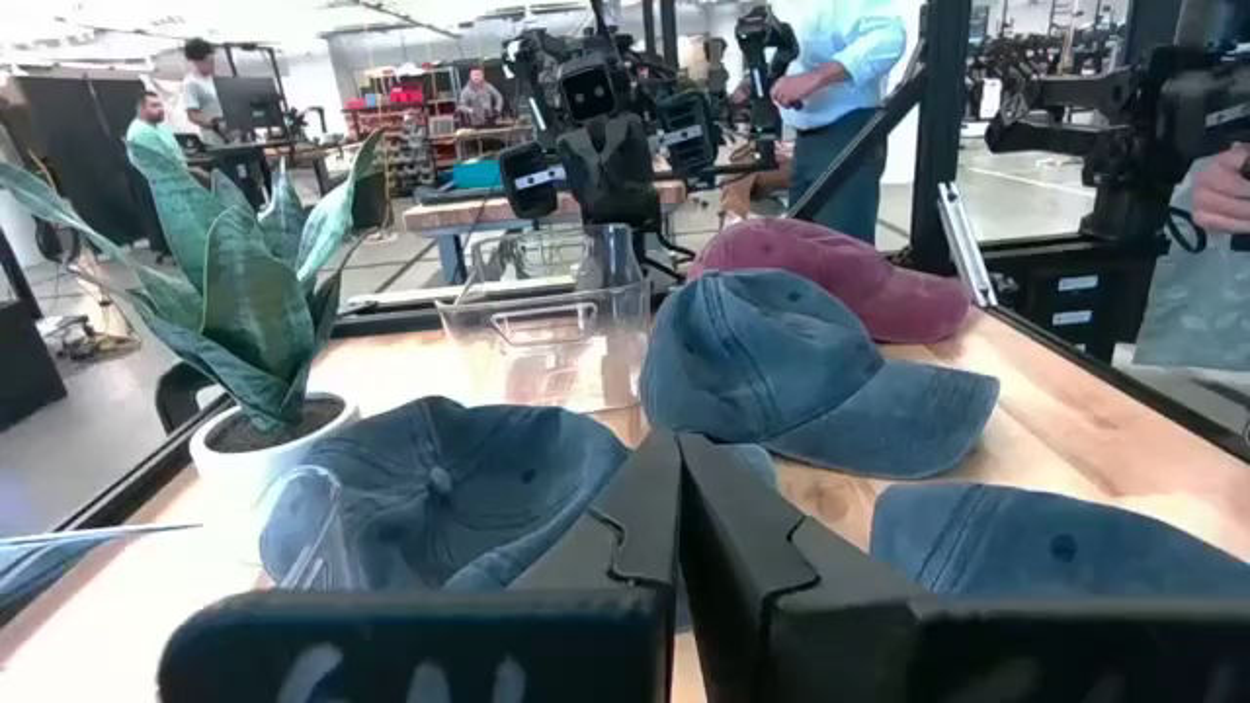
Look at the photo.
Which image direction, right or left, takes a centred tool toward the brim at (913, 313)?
Right.

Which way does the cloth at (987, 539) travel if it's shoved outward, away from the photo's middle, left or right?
Right.

